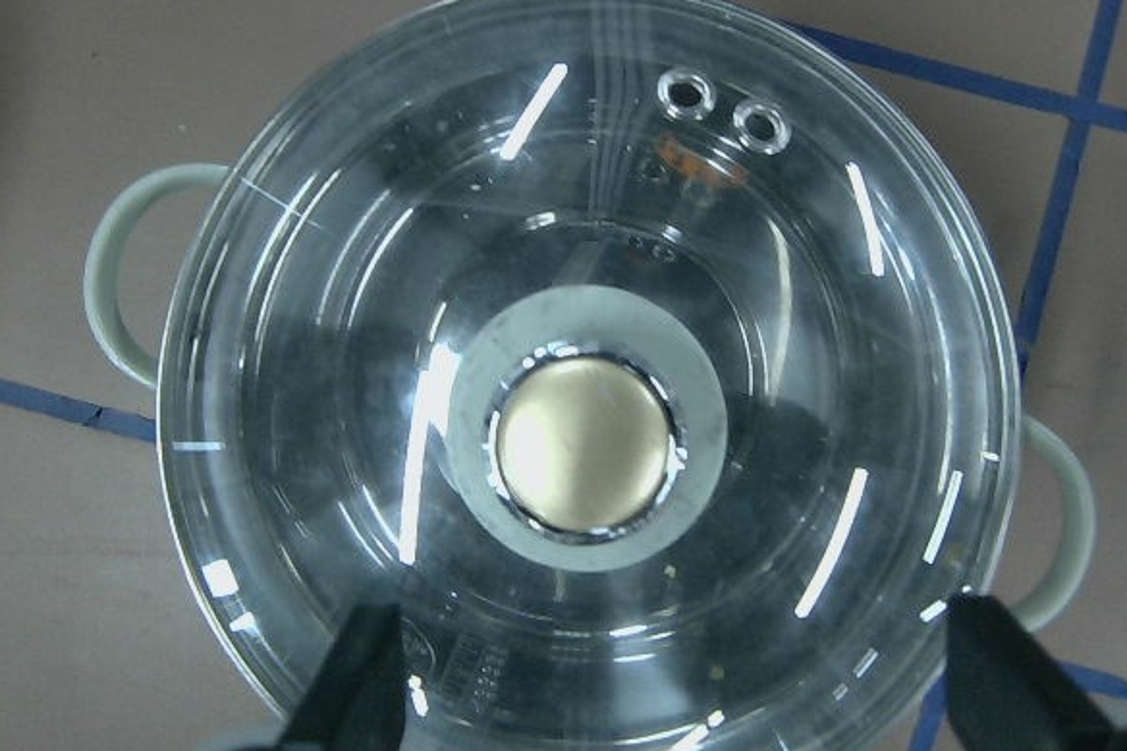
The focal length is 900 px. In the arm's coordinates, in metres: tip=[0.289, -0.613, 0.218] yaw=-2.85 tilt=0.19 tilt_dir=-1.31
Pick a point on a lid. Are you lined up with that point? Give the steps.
Lid: at (587, 338)
Spot straight below the gripper: (652, 555)
Error right in the picture ≈ -0.015 m
Error up in the picture ≈ 0.051 m
Picture right, in the arm's axes = (cos(yaw), sin(yaw)) = (cos(-2.85), sin(-2.85)) = (-0.958, -0.287)
Picture up, in the arm's axes = (-sin(yaw), cos(yaw)) = (0.287, -0.958)
Move = error right × picture right + error up × picture up = -0.015 × (-0.958, -0.287) + 0.051 × (0.287, -0.958) = (0.029, -0.045) m
New position = tip + move = (0.289, -0.613) + (0.029, -0.045) = (0.318, -0.658) m
Distance to move = √(0.029² + (-0.045)²) = 0.054 m
Lined up (within 0.02 m)? 0.054 ≥ 0.02, so no
